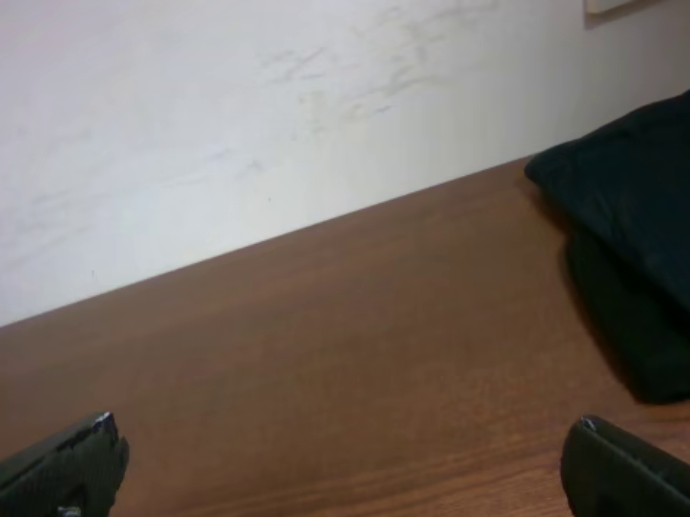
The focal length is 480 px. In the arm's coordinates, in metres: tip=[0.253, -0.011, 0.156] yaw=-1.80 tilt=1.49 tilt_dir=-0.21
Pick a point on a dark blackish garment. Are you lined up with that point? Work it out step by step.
Dark blackish garment: pixel (674, 364)
Going straight down, the gripper lands: below the picture
Offset right in the picture ≈ 0.147 m
Offset up in the picture ≈ 0.140 m
Picture right, in the arm's axes = (cos(yaw), sin(yaw)) = (cos(-1.80), sin(-1.80)) = (-0.227, -0.974)
Picture up, in the arm's axes = (-sin(yaw), cos(yaw)) = (0.974, -0.227)
Move = offset right × picture right + offset up × picture up = 0.147 × (-0.227, -0.974) + 0.140 × (0.974, -0.227) = (0.103, -0.175) m
Goal = tip + move = (0.253, -0.011) + (0.103, -0.175) = (0.356, -0.186) m
Length of the move = √(0.103² + (-0.175)²) = 0.203 m
Lined up (within 0.02 m)? 0.203 ≥ 0.02, so no
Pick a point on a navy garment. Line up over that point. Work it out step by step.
Navy garment: pixel (687, 182)
Going straight down, the gripper lands: below the picture
Offset right in the picture ≈ 0.253 m
Offset up in the picture ≈ 0.307 m
Picture right, in the arm's axes = (cos(yaw), sin(yaw)) = (cos(-1.80), sin(-1.80)) = (-0.227, -0.974)
Picture up, in the arm's axes = (-sin(yaw), cos(yaw)) = (0.974, -0.227)
Move = offset right × picture right + offset up × picture up = 0.253 × (-0.227, -0.974) + 0.307 × (0.974, -0.227) = (0.242, -0.316) m
Goal = tip + move = (0.253, -0.011) + (0.242, -0.316) = (0.495, -0.327) m
Length of the move = √(0.242² + (-0.316)²) = 0.398 m
Lined up before the move (within 0.02 m)? 0.398 ≥ 0.02, so no
